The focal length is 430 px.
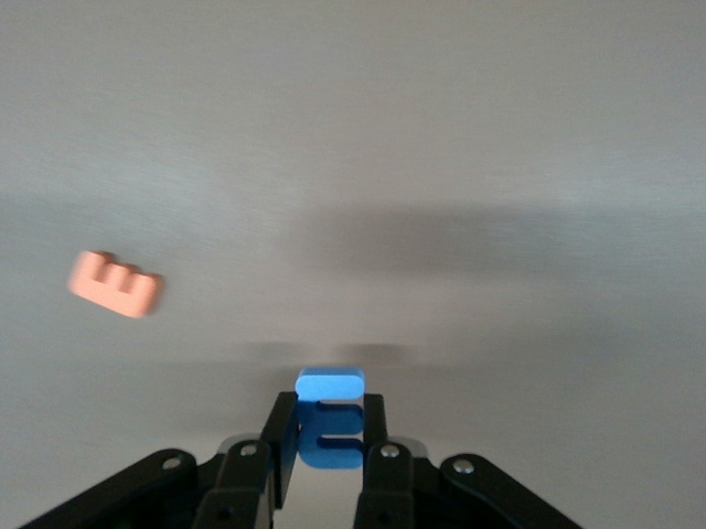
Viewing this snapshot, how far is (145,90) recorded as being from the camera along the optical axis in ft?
0.594

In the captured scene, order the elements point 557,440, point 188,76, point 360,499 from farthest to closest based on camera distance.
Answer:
point 557,440 > point 188,76 > point 360,499

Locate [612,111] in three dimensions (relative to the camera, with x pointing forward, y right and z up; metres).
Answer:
(0.186, 0.113, 0.069)

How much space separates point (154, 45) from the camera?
0.587 ft

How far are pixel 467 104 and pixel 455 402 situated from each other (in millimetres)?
135

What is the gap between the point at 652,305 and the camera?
197mm

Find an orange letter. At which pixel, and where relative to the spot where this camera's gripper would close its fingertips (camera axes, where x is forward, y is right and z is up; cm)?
[115, 283], offset (1.9, -9.4, 5.6)

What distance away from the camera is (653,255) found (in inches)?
7.64

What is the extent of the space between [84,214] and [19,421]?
102 millimetres

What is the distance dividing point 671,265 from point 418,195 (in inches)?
4.78

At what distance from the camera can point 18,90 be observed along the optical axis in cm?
18.0

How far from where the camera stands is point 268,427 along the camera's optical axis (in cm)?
13.4

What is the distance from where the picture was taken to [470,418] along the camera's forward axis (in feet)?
0.660

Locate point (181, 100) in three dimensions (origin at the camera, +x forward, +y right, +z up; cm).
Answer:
(18.2, -7.5, 7.2)

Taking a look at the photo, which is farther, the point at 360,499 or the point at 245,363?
the point at 245,363

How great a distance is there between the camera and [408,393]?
0.653 ft

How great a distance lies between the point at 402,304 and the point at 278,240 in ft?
0.205

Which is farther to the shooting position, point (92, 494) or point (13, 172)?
point (13, 172)
